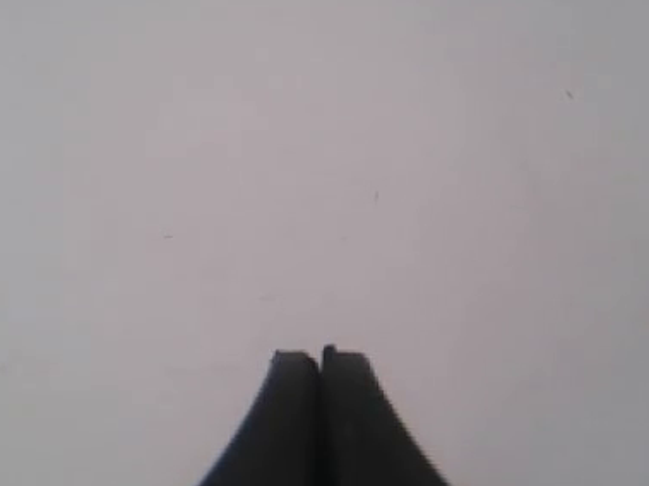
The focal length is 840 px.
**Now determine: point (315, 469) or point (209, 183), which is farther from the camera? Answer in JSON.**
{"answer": "point (209, 183)"}

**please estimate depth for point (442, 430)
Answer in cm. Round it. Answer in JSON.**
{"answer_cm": 27}

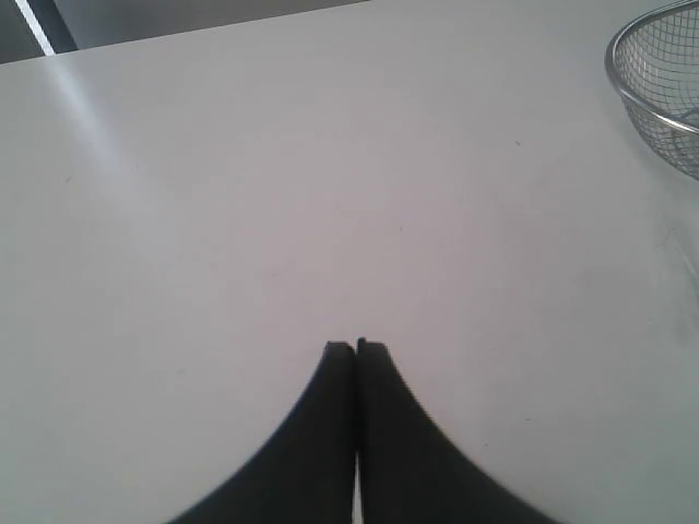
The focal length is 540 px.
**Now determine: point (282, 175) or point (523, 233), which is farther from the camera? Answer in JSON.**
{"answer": "point (282, 175)"}

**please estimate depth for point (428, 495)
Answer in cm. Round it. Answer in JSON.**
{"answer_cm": 6}

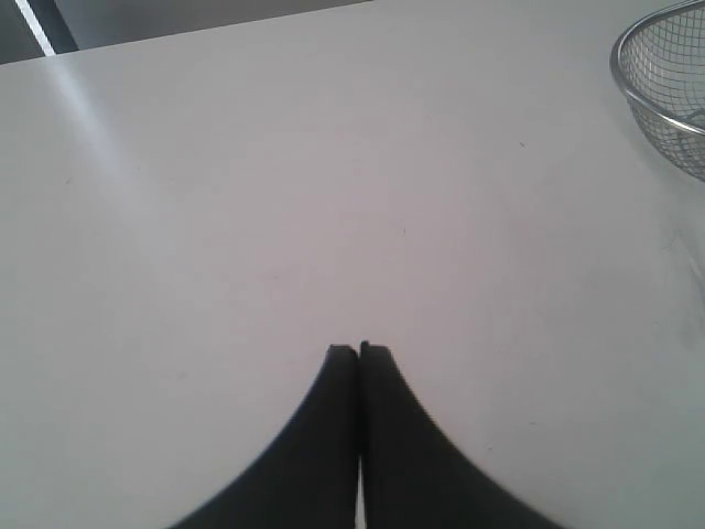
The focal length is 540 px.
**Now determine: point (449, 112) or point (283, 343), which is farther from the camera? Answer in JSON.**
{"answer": "point (449, 112)"}

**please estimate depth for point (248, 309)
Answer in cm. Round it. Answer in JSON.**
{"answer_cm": 32}

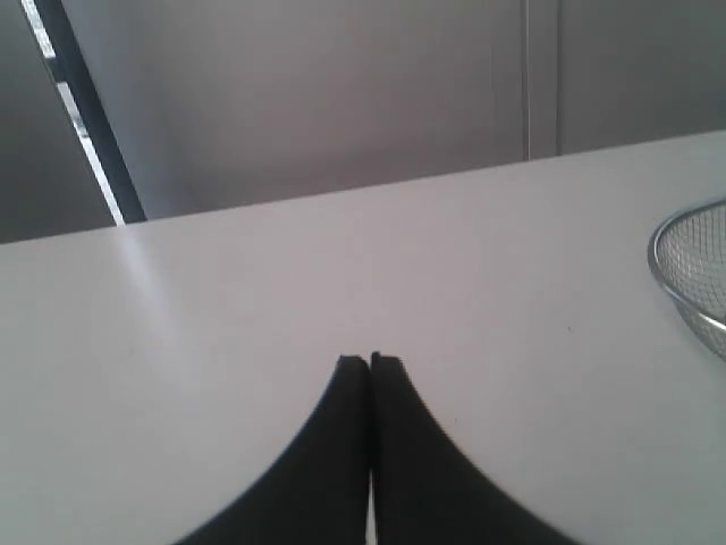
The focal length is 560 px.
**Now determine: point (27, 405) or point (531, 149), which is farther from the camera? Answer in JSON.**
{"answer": "point (531, 149)"}

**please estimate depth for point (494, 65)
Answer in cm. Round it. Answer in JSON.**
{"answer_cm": 104}

